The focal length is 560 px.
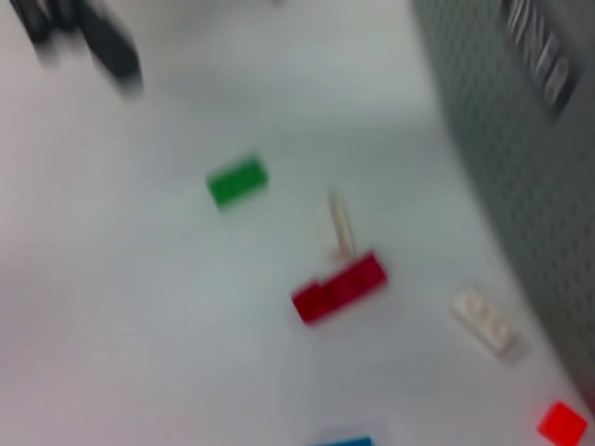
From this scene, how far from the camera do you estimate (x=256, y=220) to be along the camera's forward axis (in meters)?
0.309

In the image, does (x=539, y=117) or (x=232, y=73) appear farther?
(x=232, y=73)

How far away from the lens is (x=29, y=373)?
10.81 inches

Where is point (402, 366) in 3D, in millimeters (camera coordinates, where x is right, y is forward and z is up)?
(48, 275, -68)

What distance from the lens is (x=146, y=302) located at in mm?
289

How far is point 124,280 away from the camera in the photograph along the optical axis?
0.295m

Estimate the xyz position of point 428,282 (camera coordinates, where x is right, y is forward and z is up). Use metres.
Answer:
(0.065, 0.293, -0.029)

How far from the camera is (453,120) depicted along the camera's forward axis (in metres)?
0.310

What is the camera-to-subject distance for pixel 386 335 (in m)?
0.281

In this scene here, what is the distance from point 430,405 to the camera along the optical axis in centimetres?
26.7

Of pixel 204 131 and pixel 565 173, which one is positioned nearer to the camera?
pixel 565 173

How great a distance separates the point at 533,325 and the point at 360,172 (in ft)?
0.397

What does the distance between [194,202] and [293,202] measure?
0.180 feet

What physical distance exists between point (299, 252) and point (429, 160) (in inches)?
3.70

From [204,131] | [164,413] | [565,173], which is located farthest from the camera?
[204,131]

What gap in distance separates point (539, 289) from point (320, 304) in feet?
0.340

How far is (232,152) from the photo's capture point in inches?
12.91

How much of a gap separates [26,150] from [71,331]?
116 mm

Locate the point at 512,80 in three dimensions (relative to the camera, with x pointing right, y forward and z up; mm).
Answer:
(87, 237, 61)

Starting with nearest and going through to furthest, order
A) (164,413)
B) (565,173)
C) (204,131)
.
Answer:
(565,173) → (164,413) → (204,131)

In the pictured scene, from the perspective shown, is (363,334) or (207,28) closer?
(363,334)

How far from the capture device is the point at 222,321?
0.284 metres

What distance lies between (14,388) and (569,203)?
0.262 metres
